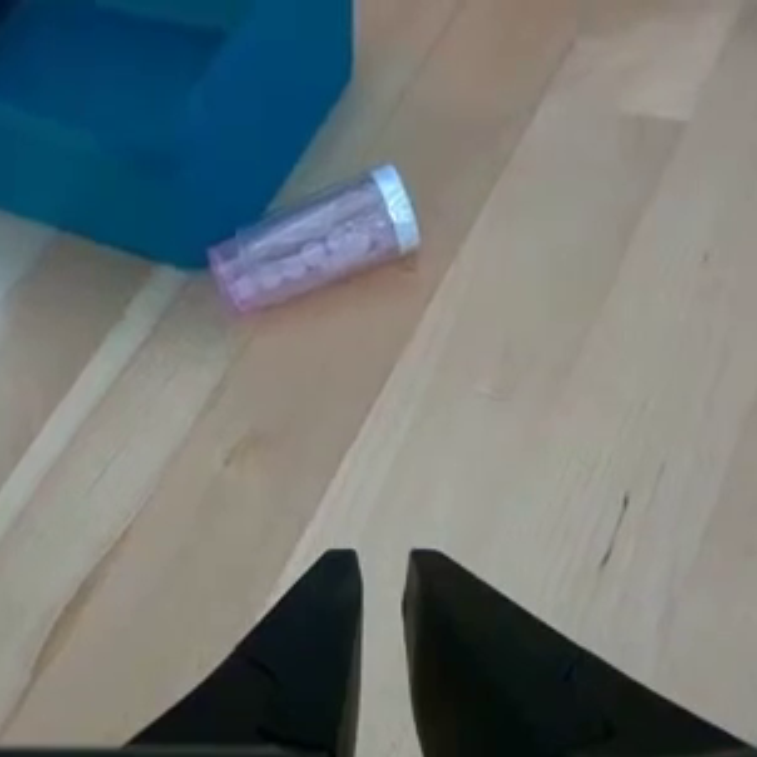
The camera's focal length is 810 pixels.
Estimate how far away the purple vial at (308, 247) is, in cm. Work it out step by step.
Actual size ≈ 6.3 cm
Edge pixels: (221, 287), (411, 202)
Size in the image = √((411 − 221)² + (287 − 202)²) = 208 px
Depth = focal length × actual size / size in the image = 810 × 6.3 / 208 = 24.5 cm
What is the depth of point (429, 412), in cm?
23.3
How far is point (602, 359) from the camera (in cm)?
23.0
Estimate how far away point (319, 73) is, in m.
0.271
